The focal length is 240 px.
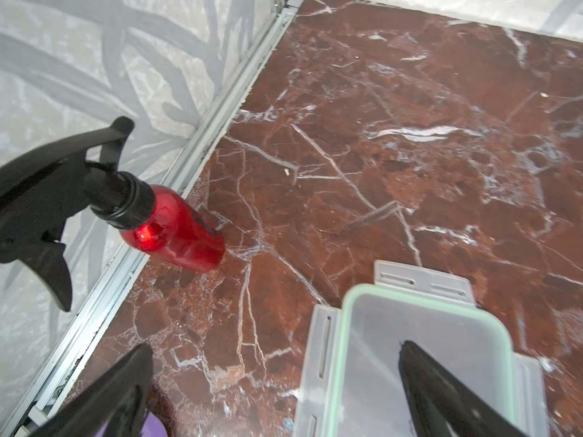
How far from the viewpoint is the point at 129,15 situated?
23.3 cm

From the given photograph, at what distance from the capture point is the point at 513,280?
0.791ft

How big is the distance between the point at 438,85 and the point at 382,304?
0.865 feet

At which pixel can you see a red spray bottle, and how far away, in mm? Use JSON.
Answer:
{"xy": [175, 235], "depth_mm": 174}

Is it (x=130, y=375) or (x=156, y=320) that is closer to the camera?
(x=130, y=375)

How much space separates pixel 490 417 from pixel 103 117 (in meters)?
0.34

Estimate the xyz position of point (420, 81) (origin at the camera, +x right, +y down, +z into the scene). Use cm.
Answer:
(16.2, -16.3, 32.0)

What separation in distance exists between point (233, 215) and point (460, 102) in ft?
0.98

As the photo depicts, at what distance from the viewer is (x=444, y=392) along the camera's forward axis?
7.4 cm

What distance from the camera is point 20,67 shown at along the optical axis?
0.17 meters

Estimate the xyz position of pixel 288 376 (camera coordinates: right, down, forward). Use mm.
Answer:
(-3, 135, 223)

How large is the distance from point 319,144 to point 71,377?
361 millimetres

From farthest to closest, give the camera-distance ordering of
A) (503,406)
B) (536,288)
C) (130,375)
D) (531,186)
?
(531,186)
(536,288)
(503,406)
(130,375)

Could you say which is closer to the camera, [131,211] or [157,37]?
[131,211]

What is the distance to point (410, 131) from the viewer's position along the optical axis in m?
0.30

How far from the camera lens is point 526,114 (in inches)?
11.67

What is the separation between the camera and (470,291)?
9.33 inches

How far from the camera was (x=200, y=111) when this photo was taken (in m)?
0.37
